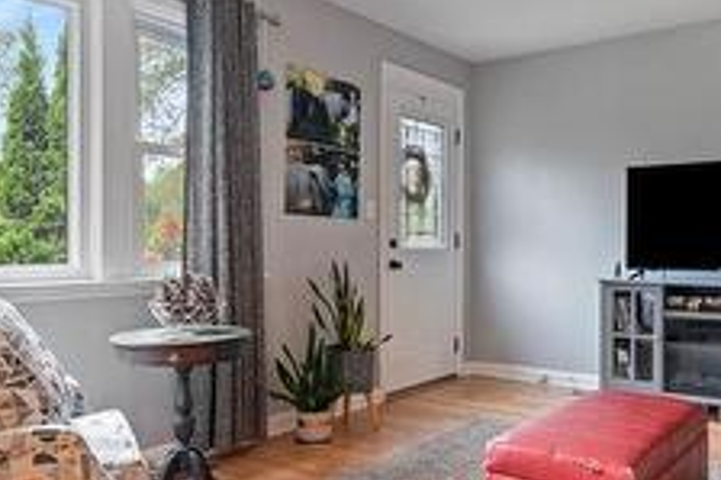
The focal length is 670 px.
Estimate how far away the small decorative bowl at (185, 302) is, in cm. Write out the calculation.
Edges: (147, 304), (223, 304)
True size ≈ 28.0 cm
Size in pixels = 223 - 147 = 76 px
Distance from the camera = focal length · true size / size in pixels = 670 · 28.0 / 76 = 246.8 cm
